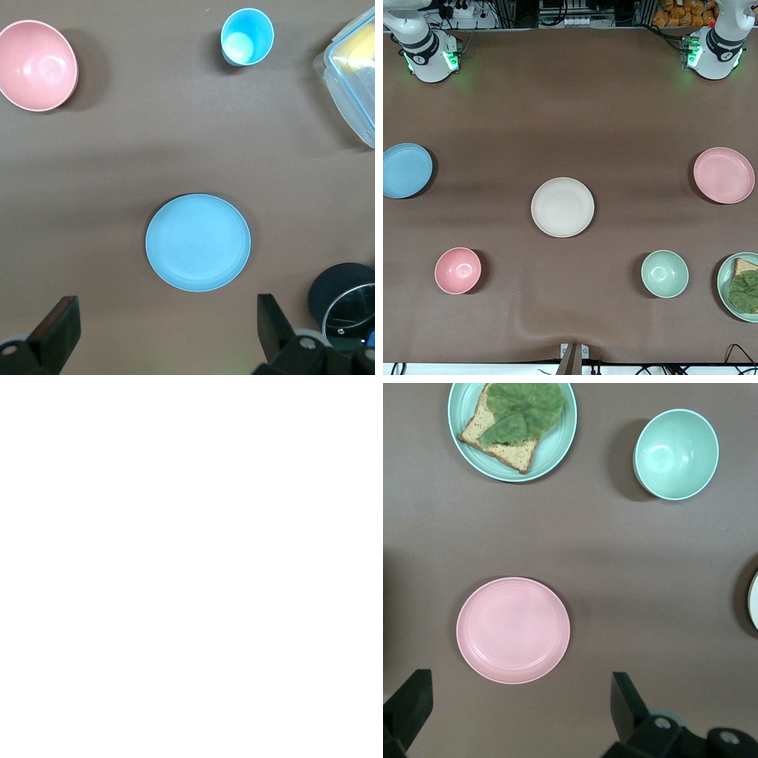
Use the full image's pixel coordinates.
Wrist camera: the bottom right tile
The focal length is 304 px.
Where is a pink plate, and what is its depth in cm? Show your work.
Pixel: (513, 630)
Endpoints: (456, 630), (569, 630)
Apparent size = 569 − 456 = 113 px
Actual size ≈ 20.3 cm
Depth = focal length × actual size / apparent size = 304 × 20.3 / 113 = 54.6 cm
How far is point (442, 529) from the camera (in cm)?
51.2
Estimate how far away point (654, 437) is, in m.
0.491
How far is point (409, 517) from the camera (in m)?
0.504
